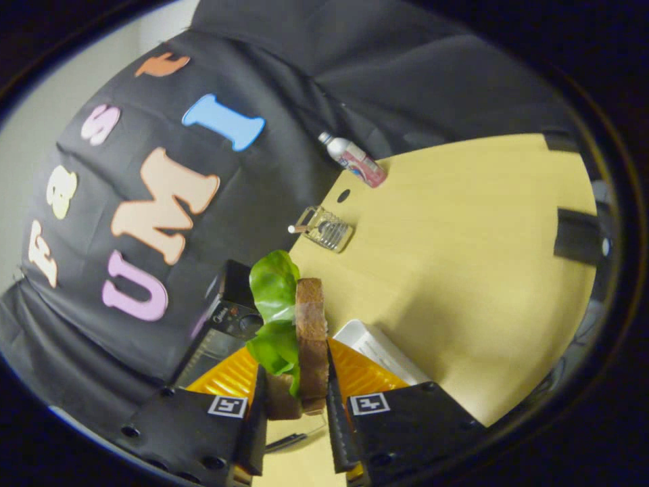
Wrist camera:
Question: Is there a pink-labelled bottle in this image? Answer in JSON.
Answer: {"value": true}

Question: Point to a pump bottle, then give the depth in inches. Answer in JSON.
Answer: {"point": null, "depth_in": null}

Question: Report the depth value at the point at (399, 134). Give it in inches. Answer in JSON.
Answer: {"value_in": 30.5}

Question: The white rectangular tray and the point at (435, 210): which is further from the camera? Answer in JSON.
Answer: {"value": "point at (435, 210)"}

Question: Relative to the camera, is the point at (455, 353) nearer than the black toaster oven? Answer in JSON.
Answer: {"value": true}

